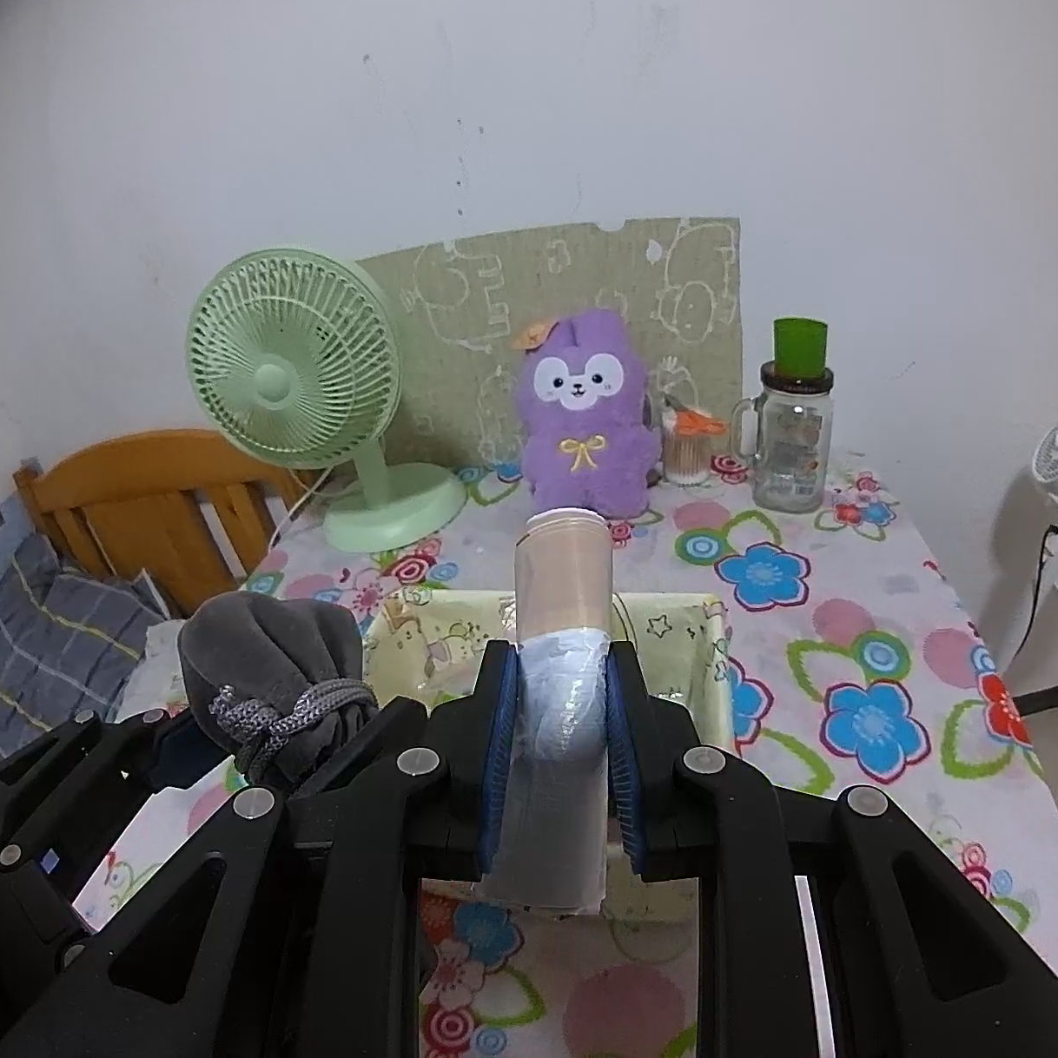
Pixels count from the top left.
Suppose the yellow fabric basket at pixel (723,677) gets nudged to the left in the picture; would it end up more centred?
Yes.
Would a stick that only spans the distance from the camera to the plastic-wrapped beige roll at pixel (562,616) be long enough to touch the purple plush at pixel (584,416) from the camera?
No.
Suppose a sound pulse were emitted from the camera. Which would it hit sooner, the plastic-wrapped beige roll at pixel (562,616) or the purple plush at pixel (584,416)?
The plastic-wrapped beige roll.
If the image were displayed upside down on a monitor, which of the plastic-wrapped beige roll at pixel (562,616) or the purple plush at pixel (584,416) would a viewer see further down the screen?
The purple plush.
